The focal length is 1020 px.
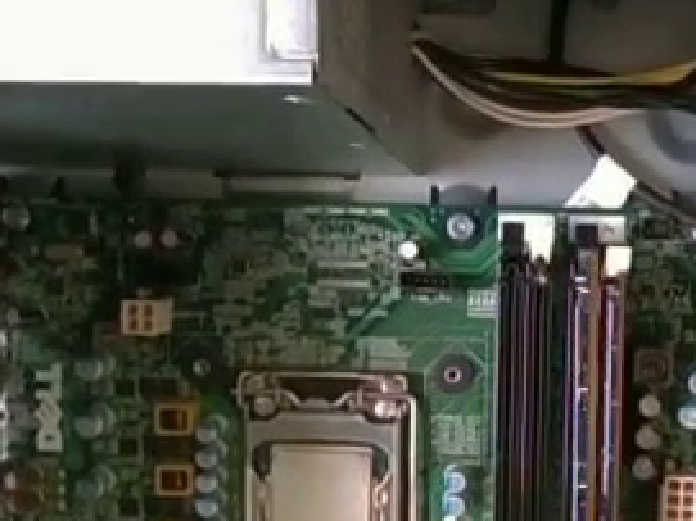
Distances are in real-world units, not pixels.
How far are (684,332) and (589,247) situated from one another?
0.041 m

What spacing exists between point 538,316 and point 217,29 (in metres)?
0.155

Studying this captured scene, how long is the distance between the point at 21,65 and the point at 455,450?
0.176 metres

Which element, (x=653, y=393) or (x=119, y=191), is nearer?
(x=653, y=393)

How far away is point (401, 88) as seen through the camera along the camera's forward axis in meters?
0.261

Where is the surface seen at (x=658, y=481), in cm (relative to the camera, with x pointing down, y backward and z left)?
(6.4, -28.2, -9.0)

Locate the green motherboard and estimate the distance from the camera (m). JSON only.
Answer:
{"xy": [70, 370], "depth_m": 0.318}

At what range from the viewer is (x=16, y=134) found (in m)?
0.248

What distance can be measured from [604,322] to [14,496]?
0.610 ft

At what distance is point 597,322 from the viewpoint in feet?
0.909

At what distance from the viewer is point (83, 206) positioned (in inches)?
12.52

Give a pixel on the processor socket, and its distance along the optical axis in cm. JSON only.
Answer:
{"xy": [319, 506], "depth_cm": 30.0}

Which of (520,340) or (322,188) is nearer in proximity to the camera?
(520,340)

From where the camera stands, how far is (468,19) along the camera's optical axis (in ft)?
1.007

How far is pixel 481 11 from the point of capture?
1.006 ft

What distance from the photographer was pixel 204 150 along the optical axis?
0.864 ft

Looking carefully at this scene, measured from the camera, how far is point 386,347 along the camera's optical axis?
302 mm

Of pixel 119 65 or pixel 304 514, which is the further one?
pixel 304 514

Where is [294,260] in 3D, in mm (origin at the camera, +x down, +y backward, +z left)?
(0, -307, 15)
